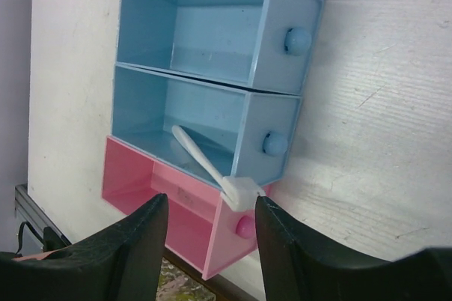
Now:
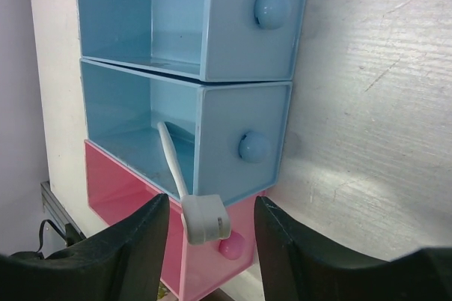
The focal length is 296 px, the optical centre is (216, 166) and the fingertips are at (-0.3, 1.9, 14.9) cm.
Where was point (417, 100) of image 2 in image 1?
[396, 115]
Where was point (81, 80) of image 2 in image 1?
[113, 82]
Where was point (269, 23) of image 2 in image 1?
[296, 51]
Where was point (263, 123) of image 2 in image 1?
[281, 126]
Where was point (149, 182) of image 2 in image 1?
[181, 171]
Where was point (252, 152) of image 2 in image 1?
[273, 147]
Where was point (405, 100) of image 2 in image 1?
[387, 114]
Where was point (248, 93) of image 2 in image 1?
[275, 101]
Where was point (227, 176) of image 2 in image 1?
[254, 165]
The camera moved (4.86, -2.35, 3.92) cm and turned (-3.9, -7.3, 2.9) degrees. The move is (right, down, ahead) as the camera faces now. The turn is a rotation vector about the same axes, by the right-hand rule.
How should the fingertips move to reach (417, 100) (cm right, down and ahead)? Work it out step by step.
Same point in image 1: (396, 115)
Lens distortion: small
Corrected for the turn = (396, 115) rotated by (3.9, 7.3, -2.9) degrees = (452, 77)
Disparity in x = 452 - 417 = 35 px
Pixels from centre = 452 - 216 = 236 px
Depth = (focal length × move right - pixels from centre × move ahead) / disparity = (296 × 4.86 - 236 × 3.92) / 35 = (1438.56 - 925.12) / 35 = 513.44 / 35 = 14.7 cm
Right of the camera ≈ 10.2 cm
Down from the camera ≈ -3.3 cm
From the fingertips = (right, down, depth) - fingertips = (10.2, -3.3, 14.7) - (-0.3, 1.9, 14.9) = (10.5, -5.2, -0.2) cm
Is that point where the fingertips would close? no
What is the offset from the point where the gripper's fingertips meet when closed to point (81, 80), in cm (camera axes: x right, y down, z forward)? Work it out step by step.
Same point in image 1: (113, 82)
Lens distortion: small
Corrected for the turn = (113, 82) rotated by (3.9, 7.3, -2.9) degrees = (148, 68)
Disparity in x = 148 - 81 = 67 px
Pixels from centre = 148 - 216 = -68 px
Depth = (focal length × move right - pixels from centre × move ahead) / disparity = (296 × 4.86 - (-68) × 3.92) / 67 = (1438.56 - (-266.56)) / 67 = 1705.12 / 67 = 25.4 cm
Right of the camera = (x - centre x) × depth / focal length = (81 - 216) × 25.4 / 296 = -11.6 cm
Down from the camera = (y - centre y) × depth / focal length = (80 - 166) × 25.4 / 296 = -7.4 cm
From the fingertips = (right, down, depth) - fingertips = (-11.6, -7.4, 25.4) - (-0.3, 1.9, 14.9) = (-11.3, -9.3, 10.5) cm
Is that point where the fingertips would close? no
